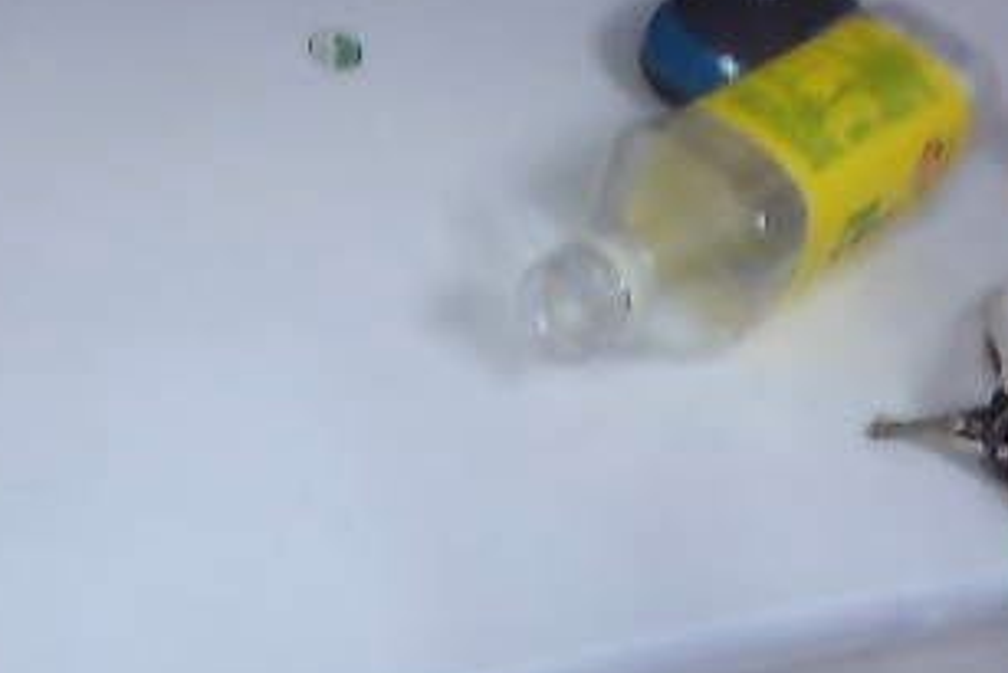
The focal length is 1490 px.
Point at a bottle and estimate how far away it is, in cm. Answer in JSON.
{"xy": [740, 195], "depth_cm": 39.9}
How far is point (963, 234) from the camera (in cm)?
49.0
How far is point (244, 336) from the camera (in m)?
0.405
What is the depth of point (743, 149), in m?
0.400
